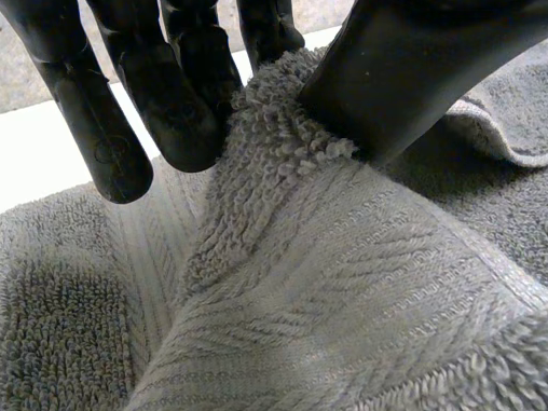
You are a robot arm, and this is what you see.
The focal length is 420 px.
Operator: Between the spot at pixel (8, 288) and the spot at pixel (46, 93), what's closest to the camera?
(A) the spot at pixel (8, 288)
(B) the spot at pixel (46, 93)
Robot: A
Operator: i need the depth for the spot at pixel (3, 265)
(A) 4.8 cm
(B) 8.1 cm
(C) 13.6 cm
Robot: C
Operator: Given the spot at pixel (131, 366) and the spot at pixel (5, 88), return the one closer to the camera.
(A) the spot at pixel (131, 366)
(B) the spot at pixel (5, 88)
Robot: A
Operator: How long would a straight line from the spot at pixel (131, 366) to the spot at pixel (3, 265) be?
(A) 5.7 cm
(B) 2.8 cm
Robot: A
